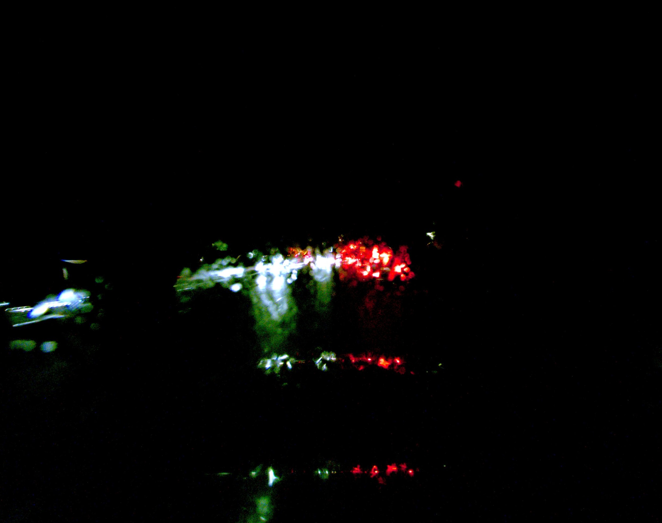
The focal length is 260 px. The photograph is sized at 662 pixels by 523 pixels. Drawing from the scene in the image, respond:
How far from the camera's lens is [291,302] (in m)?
9.11

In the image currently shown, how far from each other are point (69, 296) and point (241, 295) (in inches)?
213

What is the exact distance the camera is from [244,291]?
12.0 meters

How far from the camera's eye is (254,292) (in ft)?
39.5

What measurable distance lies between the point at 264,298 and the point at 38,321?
223 inches

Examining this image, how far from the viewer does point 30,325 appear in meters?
5.55

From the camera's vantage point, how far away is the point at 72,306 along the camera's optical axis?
576cm

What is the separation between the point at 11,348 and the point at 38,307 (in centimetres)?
81

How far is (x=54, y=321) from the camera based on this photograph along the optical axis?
567cm

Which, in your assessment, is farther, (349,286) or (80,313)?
(349,286)

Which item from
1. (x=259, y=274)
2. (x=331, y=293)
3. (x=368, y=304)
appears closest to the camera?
(x=368, y=304)

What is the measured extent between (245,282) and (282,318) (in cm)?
992

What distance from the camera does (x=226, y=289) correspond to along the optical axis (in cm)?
1322

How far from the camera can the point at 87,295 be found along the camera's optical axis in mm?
5989

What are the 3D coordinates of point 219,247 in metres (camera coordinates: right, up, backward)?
(-27.71, 3.59, -65.00)

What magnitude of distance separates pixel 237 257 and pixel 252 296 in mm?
65108

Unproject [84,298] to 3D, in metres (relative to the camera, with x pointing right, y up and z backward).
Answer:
(-5.49, -0.80, -5.95)

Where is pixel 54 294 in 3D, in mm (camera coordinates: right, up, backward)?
(-5850, -692, -5684)

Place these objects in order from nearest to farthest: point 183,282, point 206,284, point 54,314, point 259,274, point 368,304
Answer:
point 54,314 < point 368,304 < point 183,282 < point 206,284 < point 259,274

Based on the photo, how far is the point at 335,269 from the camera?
156ft

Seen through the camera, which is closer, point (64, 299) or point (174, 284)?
point (64, 299)

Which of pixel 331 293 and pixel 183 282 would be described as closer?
pixel 183 282

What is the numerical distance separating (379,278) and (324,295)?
3513mm
